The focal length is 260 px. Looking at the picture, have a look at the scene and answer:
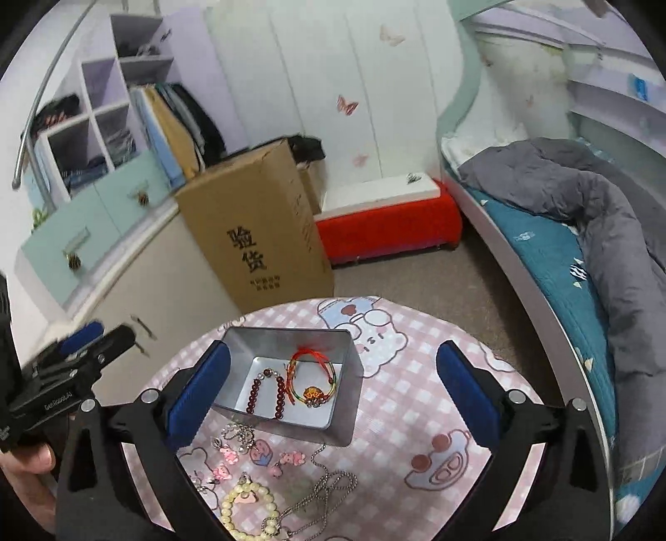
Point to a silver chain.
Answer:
(324, 487)

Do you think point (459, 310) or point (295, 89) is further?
point (295, 89)

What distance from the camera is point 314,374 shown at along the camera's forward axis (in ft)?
0.864

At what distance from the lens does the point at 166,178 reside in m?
0.920

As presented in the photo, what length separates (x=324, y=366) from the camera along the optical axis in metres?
0.260

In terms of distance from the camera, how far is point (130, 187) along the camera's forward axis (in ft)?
2.424

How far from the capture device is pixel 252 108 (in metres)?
1.219

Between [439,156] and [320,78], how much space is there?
83.1cm

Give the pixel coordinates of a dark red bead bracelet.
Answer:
(269, 388)

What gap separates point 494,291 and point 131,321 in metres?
1.506

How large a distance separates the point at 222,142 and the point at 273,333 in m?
1.341

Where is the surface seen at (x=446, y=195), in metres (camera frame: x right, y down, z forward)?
(0.599, -0.399, 1.213)

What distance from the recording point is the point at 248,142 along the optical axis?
4.389ft

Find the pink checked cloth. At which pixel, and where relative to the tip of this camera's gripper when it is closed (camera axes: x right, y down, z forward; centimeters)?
(416, 399), offset (8.0, 8.6, 8.6)

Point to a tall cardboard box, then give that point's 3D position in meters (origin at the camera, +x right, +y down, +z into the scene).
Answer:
[258, 225], at (-0.277, -0.174, 0.930)

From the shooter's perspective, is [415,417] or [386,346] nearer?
[415,417]

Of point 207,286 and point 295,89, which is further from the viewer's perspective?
point 295,89

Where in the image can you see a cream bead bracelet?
(246, 505)

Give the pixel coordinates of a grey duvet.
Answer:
(582,199)

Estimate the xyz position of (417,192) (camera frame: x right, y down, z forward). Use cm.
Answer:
(43.7, -40.6, 121.9)

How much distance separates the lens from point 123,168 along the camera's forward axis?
27.18 inches

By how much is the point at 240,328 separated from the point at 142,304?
67.8cm

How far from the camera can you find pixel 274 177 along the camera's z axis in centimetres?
81.9
